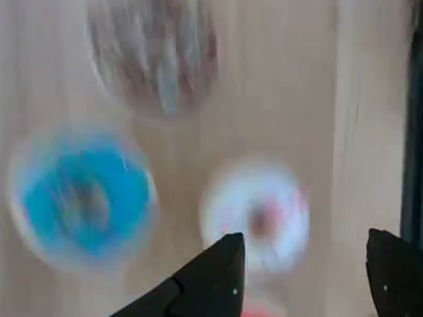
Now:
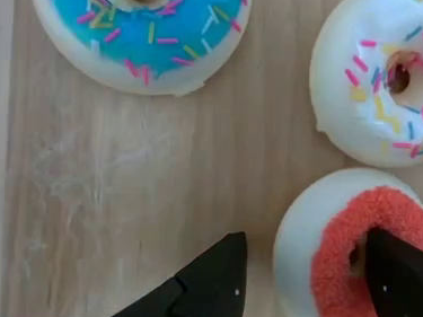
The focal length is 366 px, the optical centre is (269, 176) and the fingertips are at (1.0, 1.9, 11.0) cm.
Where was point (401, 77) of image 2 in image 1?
[258, 227]
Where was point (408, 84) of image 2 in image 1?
[264, 230]
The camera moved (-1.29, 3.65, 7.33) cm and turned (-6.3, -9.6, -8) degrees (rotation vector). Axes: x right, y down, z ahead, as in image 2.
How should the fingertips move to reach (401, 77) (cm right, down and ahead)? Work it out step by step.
In image 1: (258, 227)
Lens distortion: small
With the camera's turn undone = (258, 227) rotated by (6.3, 9.6, 8) degrees = (315, 189)
Shift in y = 189 − 77 = 112 px
Pixels from centre = 189 − 176 = 13 px
Depth = (focal length × move down − pixels from centre × move ahead) / shift = (366 × 3.65 − 13 × 7.33) / 112 = (1335.9 − 95.29) / 112 = 1240.61 / 112 = 11.1 cm
Right of the camera = (x − centre x) × depth / focal length = (401 − 269) × 11.1 / 366 = 4.0 cm
Down from the camera = (y − centre y) × depth / focal length = (77 − 176) × 11.1 / 366 = -3.0 cm
From the fingertips = (right, down, depth) − fingertips = (4.0, -3.0, 11.1) − (1.0, 1.9, 11.0) = (3.0, -4.9, 0.1) cm
Between the fingers? no
